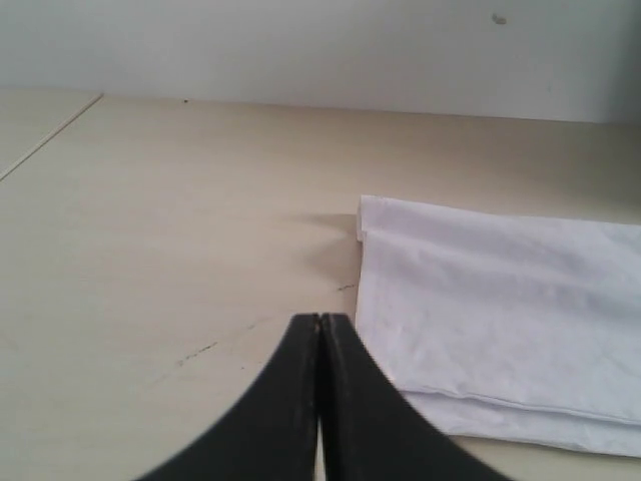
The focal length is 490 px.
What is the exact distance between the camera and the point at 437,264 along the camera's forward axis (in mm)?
394

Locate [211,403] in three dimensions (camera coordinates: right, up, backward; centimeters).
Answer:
(-6.4, -11.0, -29.6)

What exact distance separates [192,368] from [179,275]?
94 millimetres

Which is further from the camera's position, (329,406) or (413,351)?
(413,351)

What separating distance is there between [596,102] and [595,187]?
0.186 m

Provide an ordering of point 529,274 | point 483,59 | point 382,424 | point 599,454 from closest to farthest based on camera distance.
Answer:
point 382,424 < point 599,454 < point 529,274 < point 483,59

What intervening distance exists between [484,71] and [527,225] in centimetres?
28.2

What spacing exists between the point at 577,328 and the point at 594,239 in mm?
102

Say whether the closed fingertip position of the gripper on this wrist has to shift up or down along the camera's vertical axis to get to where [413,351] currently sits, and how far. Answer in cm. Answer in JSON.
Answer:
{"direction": "down", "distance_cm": 5.7}

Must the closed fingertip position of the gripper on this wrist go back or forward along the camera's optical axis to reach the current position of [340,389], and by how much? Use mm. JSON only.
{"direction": "back", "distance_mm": 37}

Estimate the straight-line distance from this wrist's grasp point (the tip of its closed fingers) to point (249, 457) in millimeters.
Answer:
58

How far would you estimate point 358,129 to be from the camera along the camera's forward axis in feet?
2.035

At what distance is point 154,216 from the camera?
0.454 meters

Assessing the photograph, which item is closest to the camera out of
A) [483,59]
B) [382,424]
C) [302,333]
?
[382,424]

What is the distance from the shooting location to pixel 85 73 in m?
0.676

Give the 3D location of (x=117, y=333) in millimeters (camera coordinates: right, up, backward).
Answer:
(-137, -78, -339)

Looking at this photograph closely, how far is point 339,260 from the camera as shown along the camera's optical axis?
0.408m

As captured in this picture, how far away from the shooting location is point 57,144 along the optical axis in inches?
22.34

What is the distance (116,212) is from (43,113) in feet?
0.899

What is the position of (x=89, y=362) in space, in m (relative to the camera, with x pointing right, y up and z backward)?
(-0.147, -0.092, -0.319)

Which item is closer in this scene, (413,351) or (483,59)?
(413,351)

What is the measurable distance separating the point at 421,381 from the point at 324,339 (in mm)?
232

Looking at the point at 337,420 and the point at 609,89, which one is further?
the point at 609,89

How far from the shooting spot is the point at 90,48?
2.153 ft

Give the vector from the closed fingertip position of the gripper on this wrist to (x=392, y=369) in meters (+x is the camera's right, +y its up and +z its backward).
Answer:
(0.045, -0.065, -0.197)

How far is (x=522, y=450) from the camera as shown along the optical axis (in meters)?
0.276

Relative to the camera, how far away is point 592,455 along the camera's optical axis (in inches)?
10.78
